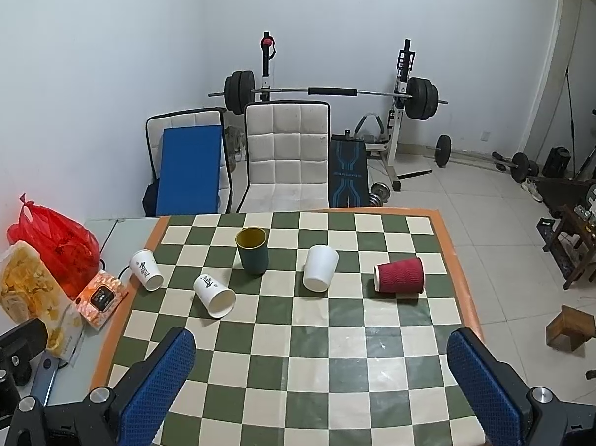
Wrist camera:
**A hand sweeping in sideways from the right side of the frame would come level with which one first, the red ribbed cup at pixel column 403, row 276 or the dark green cup at pixel column 250, row 240?**
the red ribbed cup

**If you trim the photo inward from its right edge, which gets cut off first, the dark green cup at pixel column 250, row 240 or the red ribbed cup at pixel column 403, row 276?**
the red ribbed cup

